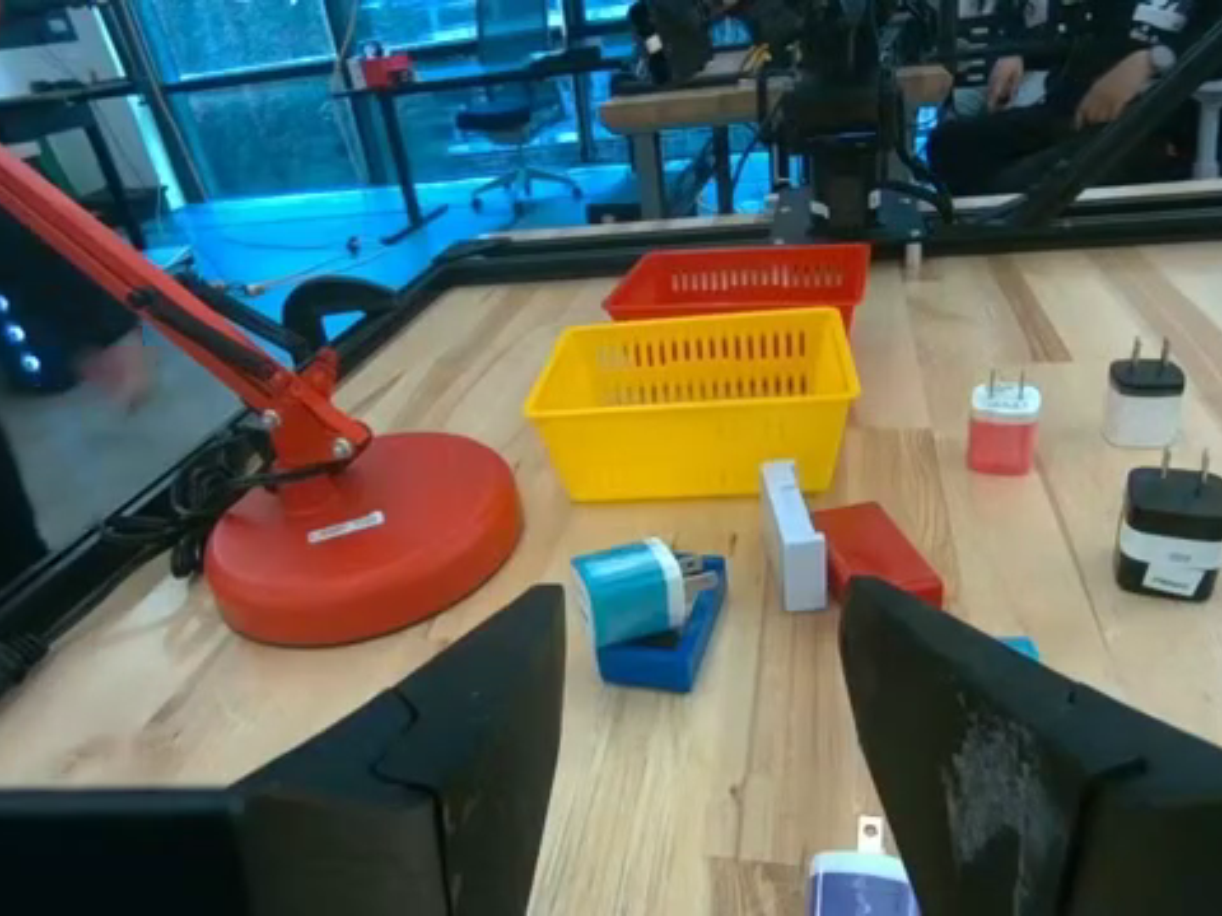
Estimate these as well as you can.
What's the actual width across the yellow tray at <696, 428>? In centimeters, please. Approx. 14.9 centimeters
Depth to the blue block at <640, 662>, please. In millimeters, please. Approx. 294 millimeters
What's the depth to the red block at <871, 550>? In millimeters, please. Approx. 327 millimeters
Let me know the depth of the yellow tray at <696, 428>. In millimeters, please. Approx. 372 millimeters
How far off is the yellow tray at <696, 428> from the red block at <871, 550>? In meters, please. Approx. 0.095 meters
